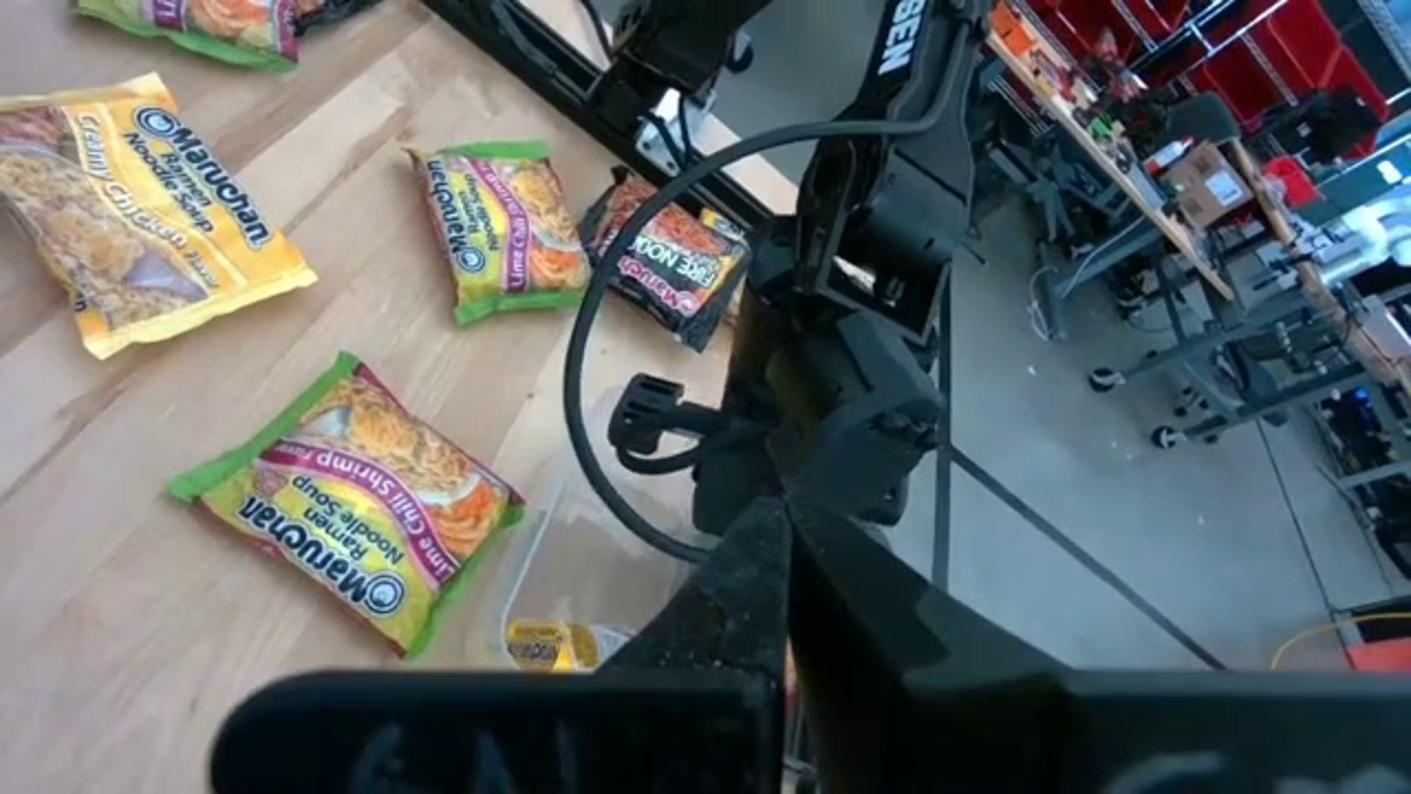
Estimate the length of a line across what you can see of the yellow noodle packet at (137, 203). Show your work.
True span ≈ 14.3 cm
Edges: (72, 91), (206, 320)
Apparent span = sqrt((206 - 72)^2 + (320 - 91)^2) = 265 px
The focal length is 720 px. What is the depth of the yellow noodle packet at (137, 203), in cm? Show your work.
Depth = focal length * true span / apparent span = 720 * 14.3 / 265 = 38.9 cm
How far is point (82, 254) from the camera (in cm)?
35.6
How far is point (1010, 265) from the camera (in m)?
3.684
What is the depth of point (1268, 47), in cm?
377.7
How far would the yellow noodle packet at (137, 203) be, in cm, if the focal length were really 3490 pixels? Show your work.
Depth = focal length * true span / apparent span = 3490 * 14.3 / 265 = 188.3 cm
